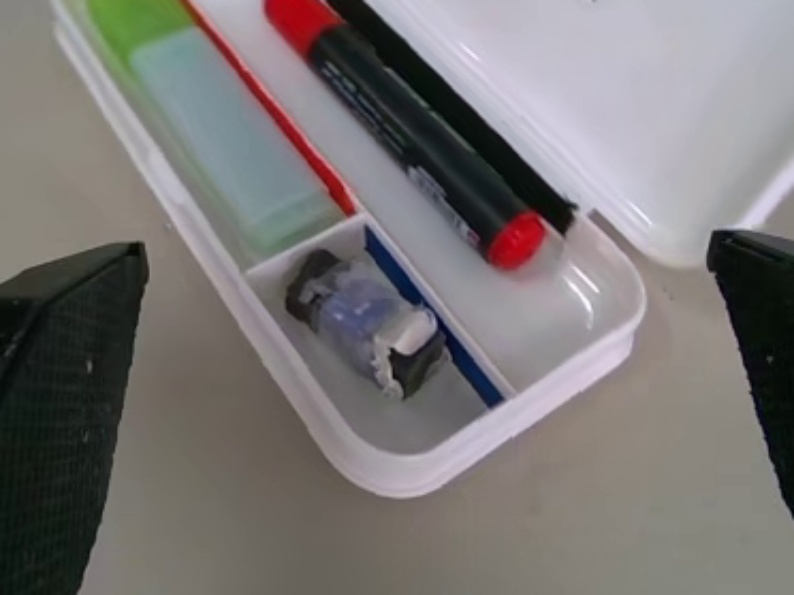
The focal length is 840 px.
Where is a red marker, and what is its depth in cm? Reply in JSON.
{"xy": [453, 178], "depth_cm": 22.5}
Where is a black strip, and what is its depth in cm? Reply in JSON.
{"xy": [534, 190], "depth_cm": 22.5}
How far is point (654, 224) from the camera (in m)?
0.216
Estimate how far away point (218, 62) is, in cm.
25.0
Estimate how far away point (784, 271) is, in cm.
8.6
